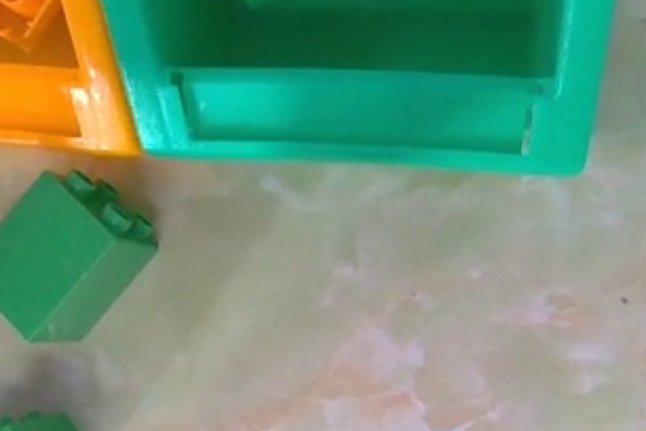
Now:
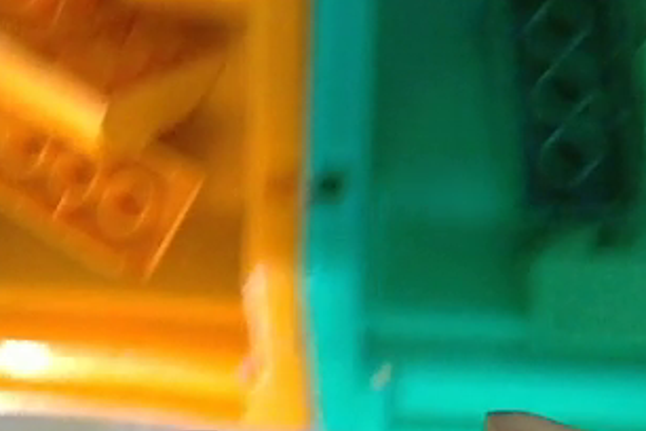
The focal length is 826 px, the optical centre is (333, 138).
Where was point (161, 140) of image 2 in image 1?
out of view
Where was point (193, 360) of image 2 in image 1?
[38, 77]
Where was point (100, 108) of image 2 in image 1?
out of view
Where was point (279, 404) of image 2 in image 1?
[103, 110]
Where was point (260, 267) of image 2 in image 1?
out of view
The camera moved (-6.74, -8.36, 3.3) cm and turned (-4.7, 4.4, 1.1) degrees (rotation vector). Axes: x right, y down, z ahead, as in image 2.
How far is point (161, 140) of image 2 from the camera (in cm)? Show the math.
Same point in image 1: out of view, so can't triangulate
Estimated depth ≈ 23.5 cm
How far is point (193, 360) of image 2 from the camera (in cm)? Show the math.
Same point in image 1: (38, 77)
Lens distortion: small
With the camera's turn undone = (38, 77) rotated by (4.7, -4.4, -1.1) degrees = (-41, 12)
Disparity in y = 12 - 360 = -348 px
Pixels from centre = 12 - 138 = -126 px
Depth = (focal length · move down - pixels from centre · move ahead) / disparity = (826 · (-8.36) - (-126) · 3.3) / (-348) = (-6905.36 - (-415.8)) / (-348) = -6489.56 / (-348) = 18.6 cm
